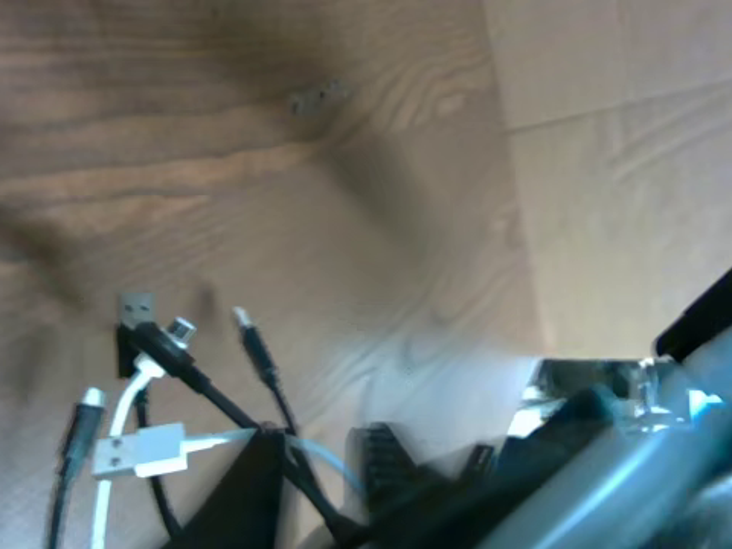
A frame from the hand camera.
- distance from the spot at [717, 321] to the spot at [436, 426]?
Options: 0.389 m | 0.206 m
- 0.389 m
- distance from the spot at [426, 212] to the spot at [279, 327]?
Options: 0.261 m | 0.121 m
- 0.261 m
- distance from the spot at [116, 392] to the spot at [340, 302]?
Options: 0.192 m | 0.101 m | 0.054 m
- 0.192 m
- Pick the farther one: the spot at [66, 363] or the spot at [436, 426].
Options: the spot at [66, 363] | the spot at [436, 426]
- the spot at [436, 426]
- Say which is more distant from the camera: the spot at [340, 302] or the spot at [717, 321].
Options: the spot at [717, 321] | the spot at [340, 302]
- the spot at [340, 302]
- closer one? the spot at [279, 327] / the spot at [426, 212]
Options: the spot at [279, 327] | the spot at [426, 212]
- the spot at [279, 327]
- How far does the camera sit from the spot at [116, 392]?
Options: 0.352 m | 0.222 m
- 0.222 m
